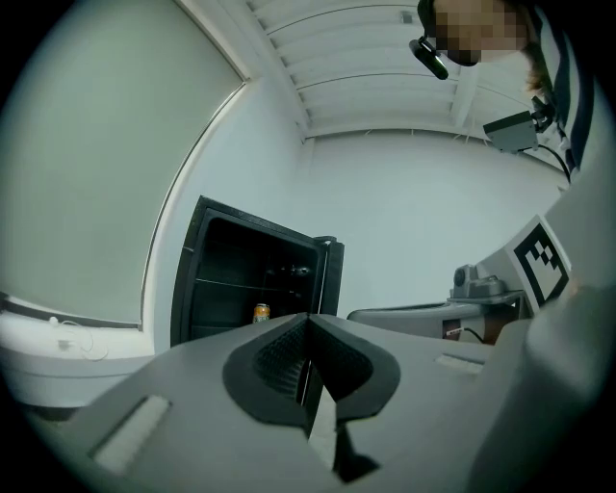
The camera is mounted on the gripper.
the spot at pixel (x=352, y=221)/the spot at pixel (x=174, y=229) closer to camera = The spot at pixel (x=174, y=229).
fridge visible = Yes.
